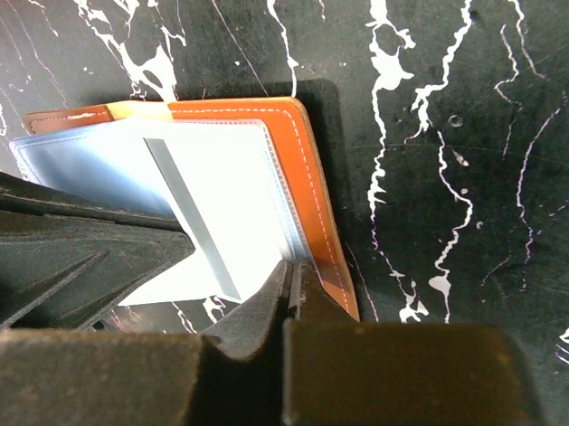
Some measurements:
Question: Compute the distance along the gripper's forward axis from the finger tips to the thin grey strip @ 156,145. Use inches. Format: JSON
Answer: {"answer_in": 1.4}

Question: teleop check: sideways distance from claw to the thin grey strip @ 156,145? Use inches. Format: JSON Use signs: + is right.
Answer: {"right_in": -2.0}

